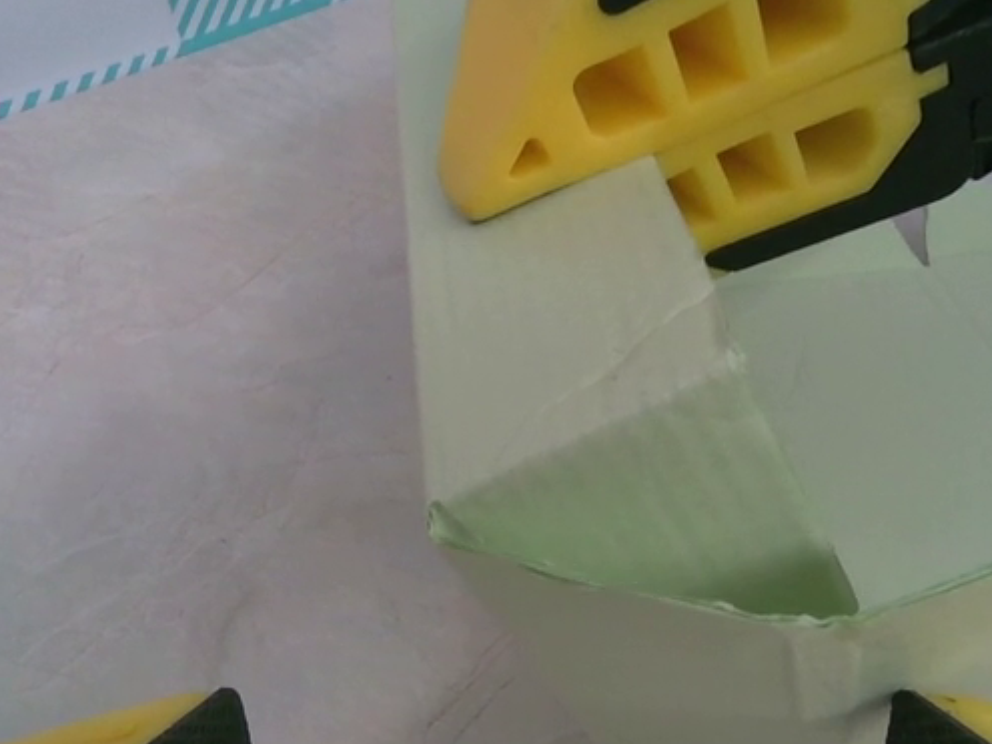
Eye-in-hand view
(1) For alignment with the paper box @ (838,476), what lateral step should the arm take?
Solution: Around 8 cm right.
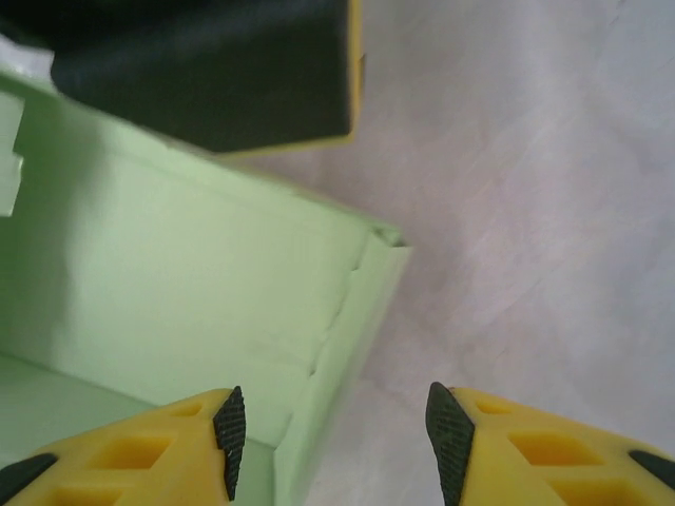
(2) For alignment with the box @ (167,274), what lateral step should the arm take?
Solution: Around 7 cm left.
